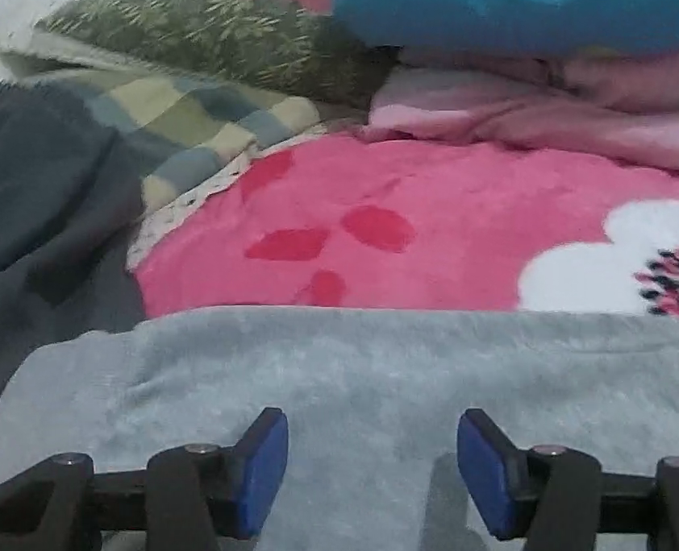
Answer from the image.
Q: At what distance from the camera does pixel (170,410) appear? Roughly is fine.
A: 175 mm.
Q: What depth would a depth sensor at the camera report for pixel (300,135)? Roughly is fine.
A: 528 mm.
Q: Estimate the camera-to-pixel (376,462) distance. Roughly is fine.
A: 153 mm.
